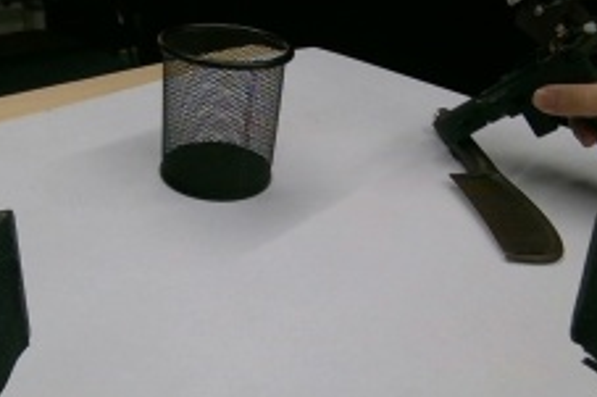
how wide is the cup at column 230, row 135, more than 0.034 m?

Yes

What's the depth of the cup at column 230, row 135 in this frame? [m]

Roughly 0.373 m.

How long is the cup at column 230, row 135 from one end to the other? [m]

It's 0.126 m long.

